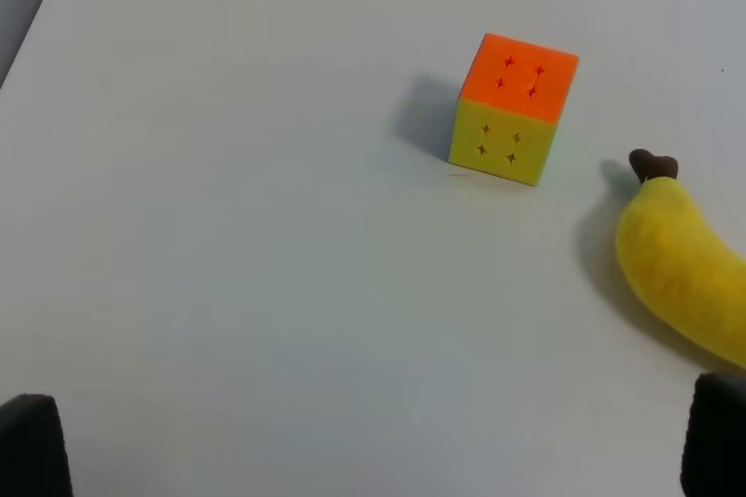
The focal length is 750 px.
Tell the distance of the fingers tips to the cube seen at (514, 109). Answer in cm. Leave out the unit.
31.6

